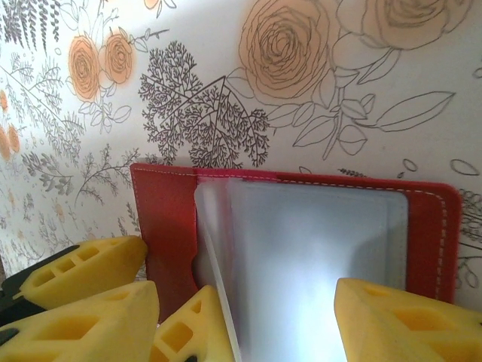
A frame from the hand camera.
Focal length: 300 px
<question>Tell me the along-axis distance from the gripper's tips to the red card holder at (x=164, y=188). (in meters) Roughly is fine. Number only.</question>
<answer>0.08</answer>
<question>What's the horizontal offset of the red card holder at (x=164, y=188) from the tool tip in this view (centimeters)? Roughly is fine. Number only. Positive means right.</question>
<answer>-4</answer>
